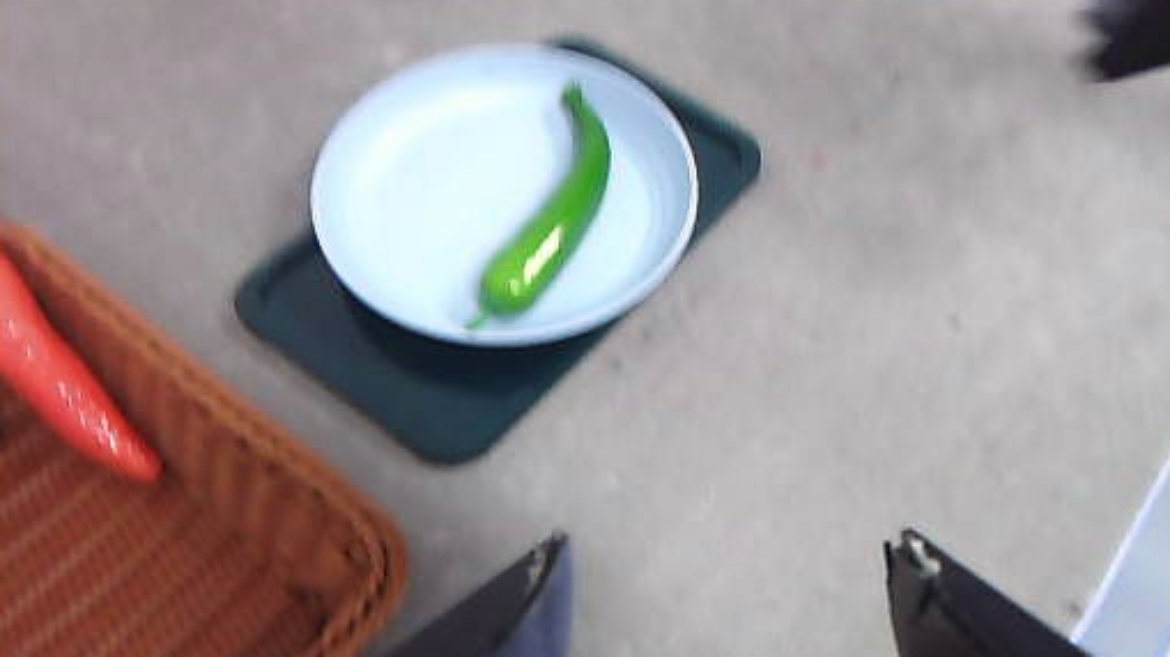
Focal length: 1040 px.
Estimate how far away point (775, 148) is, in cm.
62.4
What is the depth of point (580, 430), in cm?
51.4
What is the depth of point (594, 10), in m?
0.677
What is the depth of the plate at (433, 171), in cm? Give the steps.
Physical size ≈ 20.4 cm
Edge pixels: (311, 196), (697, 196)
Size in the image = 697 − 311 = 386 px
Distance = focal length × physical size ÷ size in the image = 1040 × 20.4 ÷ 386 = 55.0 cm
